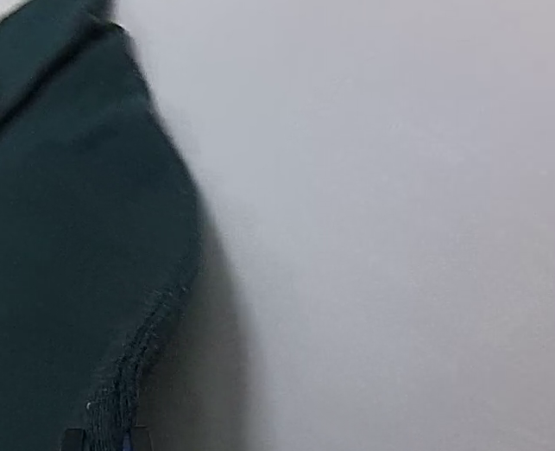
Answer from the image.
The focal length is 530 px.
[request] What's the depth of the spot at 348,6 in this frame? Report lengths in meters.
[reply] 0.282 meters
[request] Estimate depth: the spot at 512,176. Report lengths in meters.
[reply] 0.205 meters
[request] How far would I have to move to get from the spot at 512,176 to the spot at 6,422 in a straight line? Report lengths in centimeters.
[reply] 26.7 centimeters
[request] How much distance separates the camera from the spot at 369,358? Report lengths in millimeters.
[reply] 191 millimeters
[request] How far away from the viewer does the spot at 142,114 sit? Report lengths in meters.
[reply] 0.300 meters
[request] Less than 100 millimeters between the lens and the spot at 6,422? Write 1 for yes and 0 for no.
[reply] 0
